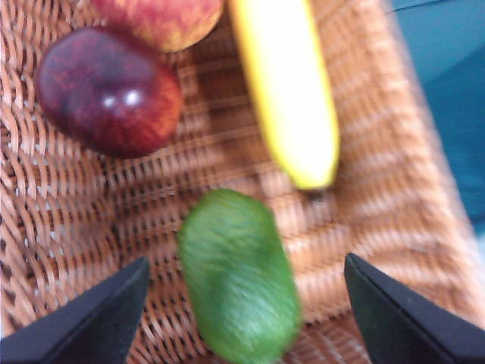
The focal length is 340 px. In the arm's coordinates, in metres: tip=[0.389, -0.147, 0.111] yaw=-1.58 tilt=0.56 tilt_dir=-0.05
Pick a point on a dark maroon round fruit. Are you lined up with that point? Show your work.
Dark maroon round fruit: pixel (109, 90)
Spot straight below the gripper: (249, 263)
Gap right in the image ≈ -0.061 m
Gap up in the image ≈ 0.075 m
Image right, in the arm's axes = (cos(yaw), sin(yaw)) = (cos(-1.58), sin(-1.58)) = (-0.009, -1.000)
Image up, in the arm's axes = (-sin(yaw), cos(yaw)) = (1.000, -0.009)
Move = gap right × image right + gap up × image up = -0.061 × (-0.009, -1.000) + 0.075 × (1.000, -0.009) = (0.076, 0.060) m
Target = tip + move = (0.389, -0.147) + (0.076, 0.060) = (0.465, -0.087) m
Distance to move = √(0.076² + 0.060²) = 0.097 m
Lined up (within 0.02 m)? 0.097 ≥ 0.02, so no
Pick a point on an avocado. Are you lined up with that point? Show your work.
Avocado: pixel (239, 279)
Spot straight below the gripper: (249, 263)
Gap right in the image ≈ -0.005 m
Gap up in the image ≈ -0.006 m
Image right, in the arm's axes = (cos(yaw), sin(yaw)) = (cos(-1.58), sin(-1.58)) = (-0.009, -1.000)
Image up, in the arm's axes = (-sin(yaw), cos(yaw)) = (1.000, -0.009)
Move = gap right × image right + gap up × image up = -0.005 × (-0.009, -1.000) + (-0.006) × (1.000, -0.009) = (-0.006, 0.005) m
Target = tip + move = (0.389, -0.147) + (-0.006, 0.005) = (0.383, -0.142) m
Distance to move = √((-0.006)² + 0.005²) = 0.008 m
Lined up (within 0.02 m)? 0.008 < 0.02, so yes
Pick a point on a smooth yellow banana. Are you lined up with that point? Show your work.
Smooth yellow banana: pixel (289, 90)
Spot straight below the gripper: (249, 263)
Gap right in the image ≈ 0.021 m
Gap up in the image ≈ 0.085 m
Image right, in the arm's axes = (cos(yaw), sin(yaw)) = (cos(-1.58), sin(-1.58)) = (-0.009, -1.000)
Image up, in the arm's axes = (-sin(yaw), cos(yaw)) = (1.000, -0.009)
Move = gap right × image right + gap up × image up = 0.021 × (-0.009, -1.000) + 0.085 × (1.000, -0.009) = (0.085, -0.022) m
Target = tip + move = (0.389, -0.147) + (0.085, -0.022) = (0.474, -0.169) m
Distance to move = √(0.085² + (-0.022)²) = 0.088 m
Lined up (within 0.02 m)? 0.088 ≥ 0.02, so no
